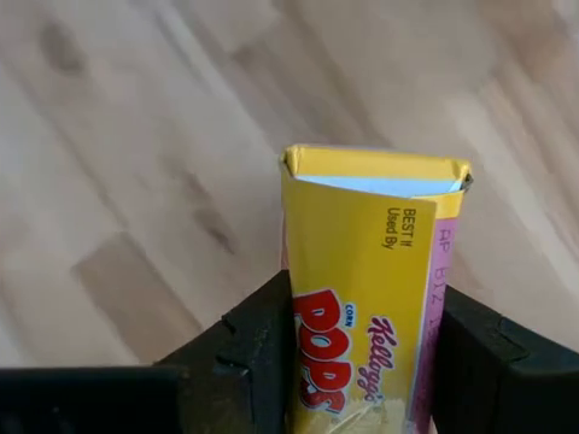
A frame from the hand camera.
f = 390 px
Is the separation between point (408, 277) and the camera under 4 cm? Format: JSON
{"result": false}

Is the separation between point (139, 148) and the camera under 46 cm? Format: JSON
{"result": true}

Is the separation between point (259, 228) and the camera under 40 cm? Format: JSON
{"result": true}

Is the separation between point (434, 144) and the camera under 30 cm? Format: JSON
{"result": true}

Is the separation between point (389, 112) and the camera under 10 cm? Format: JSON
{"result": false}

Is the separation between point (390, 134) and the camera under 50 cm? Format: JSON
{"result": true}

